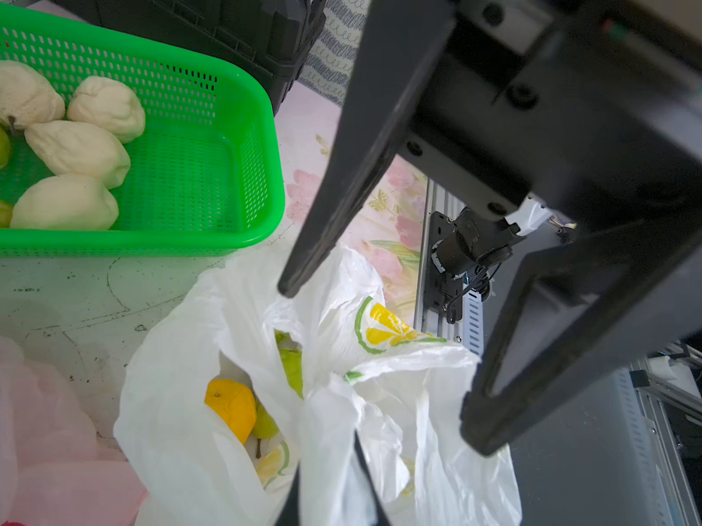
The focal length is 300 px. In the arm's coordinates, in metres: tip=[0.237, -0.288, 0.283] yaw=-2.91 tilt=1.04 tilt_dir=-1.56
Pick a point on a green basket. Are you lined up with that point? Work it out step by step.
Green basket: at (199, 196)
Going straight down, the gripper lands at: (242, 436)
Gap right in the picture ≈ -0.099 m
Gap up in the picture ≈ 0.269 m
Picture right, in the arm's axes = (cos(yaw), sin(yaw)) = (cos(-2.91), sin(-2.91)) = (-0.973, -0.230)
Picture up, in the arm's axes = (-sin(yaw), cos(yaw)) = (0.230, -0.973)
Move = gap right · picture right + gap up · picture up = -0.099 · (-0.973, -0.230) + 0.269 · (0.230, -0.973) = (0.158, -0.239) m
Target = tip + move = (0.237, -0.288) + (0.158, -0.239) = (0.395, -0.527) m
Distance to move = √(0.158² + (-0.239)²) = 0.287 m
Lined up (within 0.02 m)? 0.287 ≥ 0.02, so no
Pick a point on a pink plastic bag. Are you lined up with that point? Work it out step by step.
Pink plastic bag: at (12, 461)
Going straight down, the gripper lands at: (242, 436)
Gap right in the picture ≈ -0.155 m
Gap up in the picture ≈ -0.015 m
Picture right, in the arm's axes = (cos(yaw), sin(yaw)) = (cos(-2.91), sin(-2.91)) = (-0.973, -0.230)
Picture up, in the arm's axes = (-sin(yaw), cos(yaw)) = (0.230, -0.973)
Move = gap right · picture right + gap up · picture up = -0.155 · (-0.973, -0.230) + (-0.015) · (0.230, -0.973) = (0.147, 0.050) m
Target = tip + move = (0.237, -0.288) + (0.147, 0.050) = (0.384, -0.238) m
Distance to move = √(0.147² + 0.050²) = 0.155 m
Lined up (within 0.02 m)? 0.155 ≥ 0.02, so no
